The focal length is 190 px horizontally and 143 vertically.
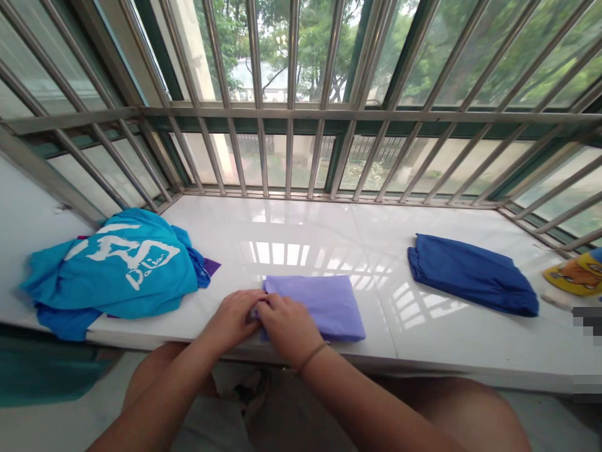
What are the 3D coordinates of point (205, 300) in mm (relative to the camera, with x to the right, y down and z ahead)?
(-242, 249, 482)

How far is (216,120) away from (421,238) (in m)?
0.884

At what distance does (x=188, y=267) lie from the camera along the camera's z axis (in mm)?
497

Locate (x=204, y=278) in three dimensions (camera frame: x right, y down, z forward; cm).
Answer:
(-26.3, 18.8, 51.5)

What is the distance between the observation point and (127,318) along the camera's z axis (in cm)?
42.5

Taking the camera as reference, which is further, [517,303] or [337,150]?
[337,150]

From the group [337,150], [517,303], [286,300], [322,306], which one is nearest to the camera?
[286,300]

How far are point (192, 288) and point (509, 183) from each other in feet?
4.146

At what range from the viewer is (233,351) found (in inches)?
24.76

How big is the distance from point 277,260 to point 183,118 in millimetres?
1227

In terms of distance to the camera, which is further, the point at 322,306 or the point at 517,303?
the point at 517,303

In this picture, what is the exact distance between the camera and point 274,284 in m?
0.505

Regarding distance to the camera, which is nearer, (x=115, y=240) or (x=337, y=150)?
(x=115, y=240)

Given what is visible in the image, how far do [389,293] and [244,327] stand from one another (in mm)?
1086

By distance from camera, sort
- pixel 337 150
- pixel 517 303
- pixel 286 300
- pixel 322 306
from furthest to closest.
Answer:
pixel 337 150
pixel 517 303
pixel 322 306
pixel 286 300

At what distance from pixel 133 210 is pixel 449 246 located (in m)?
1.049

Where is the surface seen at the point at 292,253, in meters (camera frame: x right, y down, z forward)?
(-0.066, 0.246, 1.331)

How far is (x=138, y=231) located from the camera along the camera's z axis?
55.0 cm

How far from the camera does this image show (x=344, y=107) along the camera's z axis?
0.584m

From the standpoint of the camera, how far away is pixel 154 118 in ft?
2.036

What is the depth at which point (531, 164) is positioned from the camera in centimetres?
78.7

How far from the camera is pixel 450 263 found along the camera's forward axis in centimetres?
60.7

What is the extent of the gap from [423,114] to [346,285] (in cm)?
68.6
